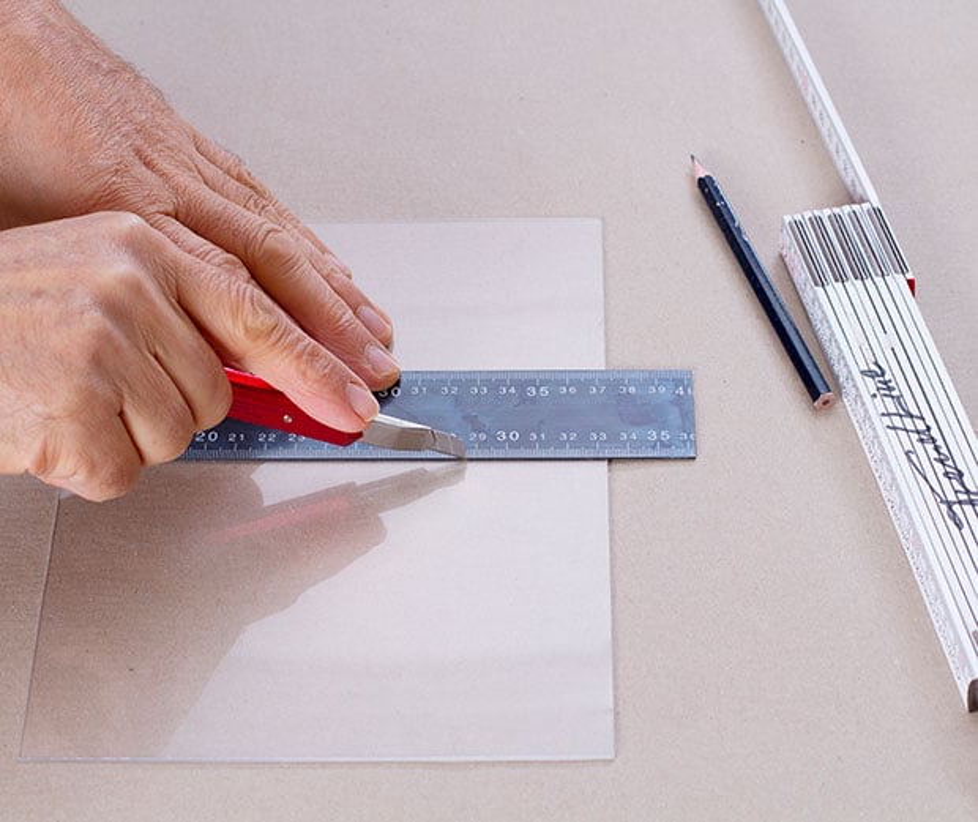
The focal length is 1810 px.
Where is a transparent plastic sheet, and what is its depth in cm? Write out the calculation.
Pixel: (358, 560)
Edge pixels: (22, 754), (600, 366)
Apparent span = √((600 − 22)² + (754 − 366)²) = 696 px
Physical span ≈ 22.7 cm
Depth = focal length × physical span ÷ apparent span = 1810 × 22.7 ÷ 696 = 59.0 cm
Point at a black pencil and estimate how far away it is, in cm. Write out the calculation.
Pixel: (762, 287)
Edge pixels: (690, 155), (825, 407)
Apparent span = √((825 − 690)² + (407 − 155)²) = 286 px
Physical span ≈ 10.1 cm
Depth = focal length × physical span ÷ apparent span = 1810 × 10.1 ÷ 286 = 63.9 cm
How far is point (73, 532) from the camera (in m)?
0.606
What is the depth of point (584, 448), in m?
0.613
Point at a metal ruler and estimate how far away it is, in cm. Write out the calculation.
Pixel: (505, 418)
Edge pixels: (193, 442), (690, 404)
Apparent span = √((690 − 193)² + (442 − 404)²) = 498 px
Physical span ≈ 17.0 cm
Depth = focal length × physical span ÷ apparent span = 1810 × 17.0 ÷ 498 = 61.8 cm
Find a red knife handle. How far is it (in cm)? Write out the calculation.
Pixel: (276, 411)
Edge pixels: (224, 373), (349, 444)
Apparent span = √((349 − 224)² + (444 − 373)²) = 144 px
Physical span ≈ 4.7 cm
Depth = focal length × physical span ÷ apparent span = 1810 × 4.7 ÷ 144 = 59.1 cm
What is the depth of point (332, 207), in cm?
66.8
